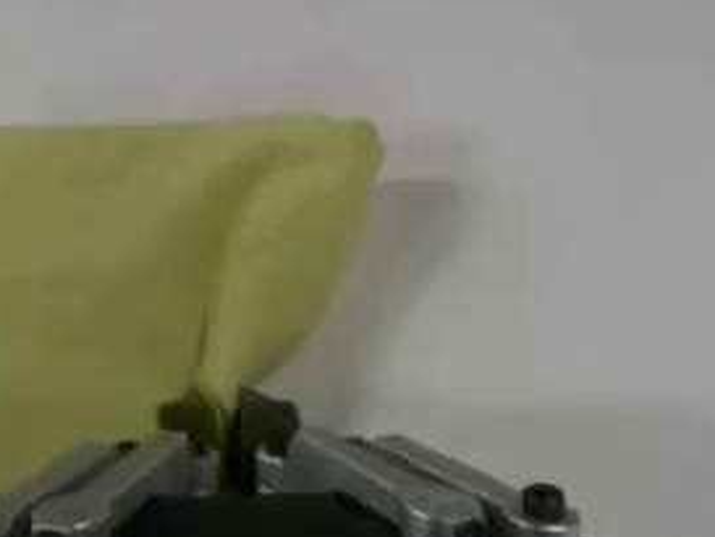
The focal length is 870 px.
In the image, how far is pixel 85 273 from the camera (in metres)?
0.26

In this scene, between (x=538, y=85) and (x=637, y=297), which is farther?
(x=538, y=85)

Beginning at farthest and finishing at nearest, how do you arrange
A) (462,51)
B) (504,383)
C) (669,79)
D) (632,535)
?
(462,51)
(669,79)
(504,383)
(632,535)

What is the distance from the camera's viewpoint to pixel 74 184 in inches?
11.25

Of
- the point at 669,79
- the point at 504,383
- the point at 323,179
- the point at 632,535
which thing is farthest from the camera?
the point at 669,79

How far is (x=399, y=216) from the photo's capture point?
0.28 metres

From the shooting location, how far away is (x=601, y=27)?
12.67 inches

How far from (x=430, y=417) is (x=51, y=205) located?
145 mm

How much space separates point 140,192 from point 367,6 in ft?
0.49

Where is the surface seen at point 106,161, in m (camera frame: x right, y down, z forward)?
(-0.087, -0.037, 0.290)

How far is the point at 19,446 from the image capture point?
0.24 m

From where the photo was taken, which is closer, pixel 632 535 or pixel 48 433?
pixel 632 535

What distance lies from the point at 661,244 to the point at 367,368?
85 mm

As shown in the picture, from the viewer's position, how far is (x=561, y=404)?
0.22 metres

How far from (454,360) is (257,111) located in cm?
14.6

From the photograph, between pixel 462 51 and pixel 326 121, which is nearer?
pixel 326 121

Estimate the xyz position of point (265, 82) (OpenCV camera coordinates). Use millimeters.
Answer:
(-38, -76, 353)

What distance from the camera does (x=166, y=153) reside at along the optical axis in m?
0.29

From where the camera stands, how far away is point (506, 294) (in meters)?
0.25

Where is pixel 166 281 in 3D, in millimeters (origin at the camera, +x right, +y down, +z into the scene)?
(-57, 4, 253)

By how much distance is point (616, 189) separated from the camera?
0.27 meters

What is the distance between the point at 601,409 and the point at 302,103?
0.559ft

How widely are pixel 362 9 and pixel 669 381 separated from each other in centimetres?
21.5
